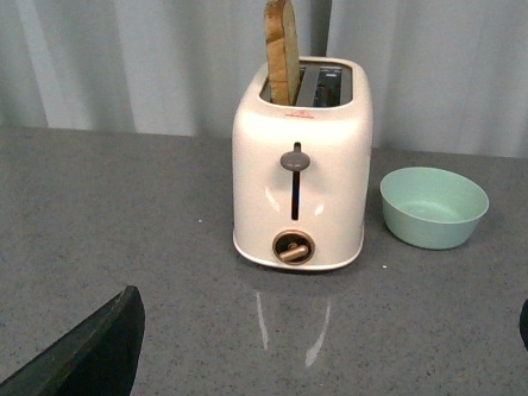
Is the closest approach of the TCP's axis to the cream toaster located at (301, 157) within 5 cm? no
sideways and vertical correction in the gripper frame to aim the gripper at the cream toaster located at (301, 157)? 0.4 cm right, 8.8 cm down
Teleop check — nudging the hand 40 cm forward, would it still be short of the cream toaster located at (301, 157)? no
